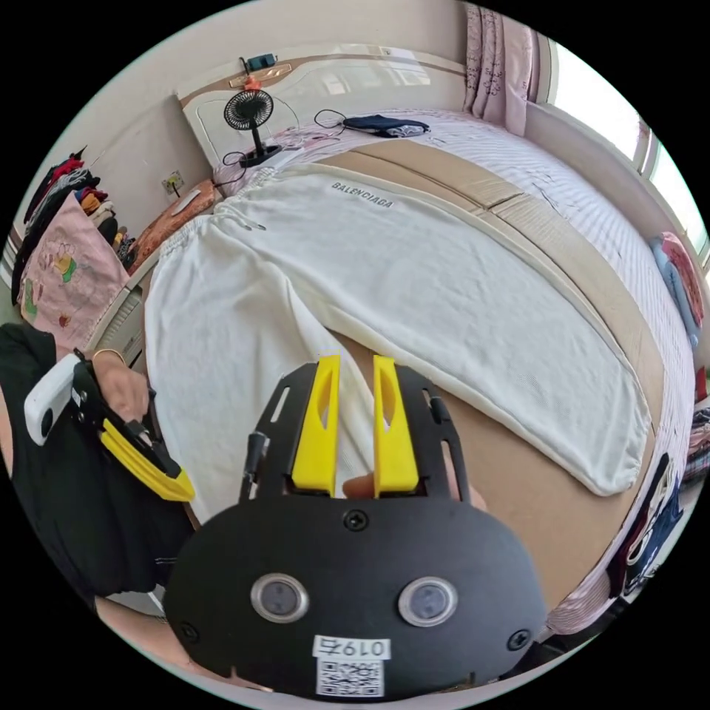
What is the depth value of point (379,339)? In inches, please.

10.0 inches

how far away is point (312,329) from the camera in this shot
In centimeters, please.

25.9 centimeters

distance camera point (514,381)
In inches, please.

9.1 inches

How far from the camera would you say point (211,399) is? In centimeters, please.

26.9 centimeters

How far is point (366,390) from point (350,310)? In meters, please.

0.104 meters

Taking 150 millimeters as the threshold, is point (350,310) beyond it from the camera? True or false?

True

